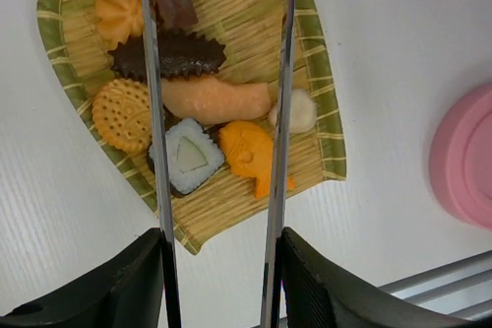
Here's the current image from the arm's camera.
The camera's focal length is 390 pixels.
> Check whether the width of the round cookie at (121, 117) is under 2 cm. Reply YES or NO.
NO
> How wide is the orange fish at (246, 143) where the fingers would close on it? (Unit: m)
0.031 m
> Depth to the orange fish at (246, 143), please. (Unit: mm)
259 mm
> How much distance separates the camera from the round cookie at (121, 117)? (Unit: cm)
24.3 cm
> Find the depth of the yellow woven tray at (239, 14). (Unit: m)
0.262 m
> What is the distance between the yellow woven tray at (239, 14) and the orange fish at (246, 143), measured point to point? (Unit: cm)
8.9 cm
